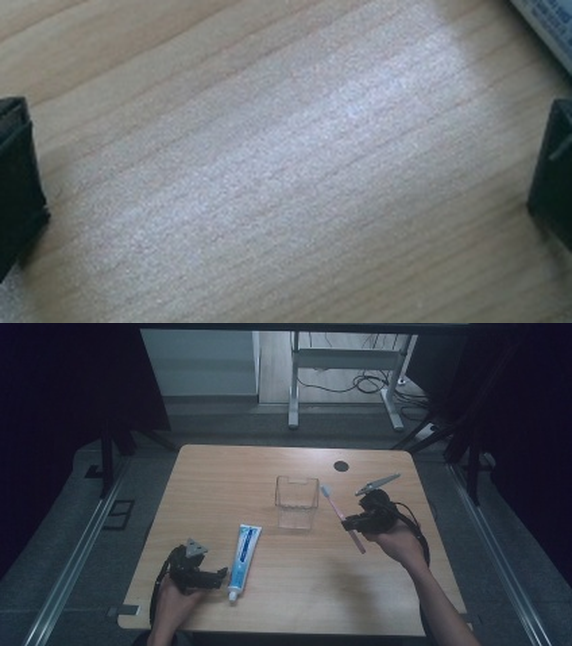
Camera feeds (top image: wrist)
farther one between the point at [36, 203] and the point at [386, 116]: The point at [386, 116].
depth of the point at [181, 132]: 10 centimetres.
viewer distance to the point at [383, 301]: 10 centimetres.
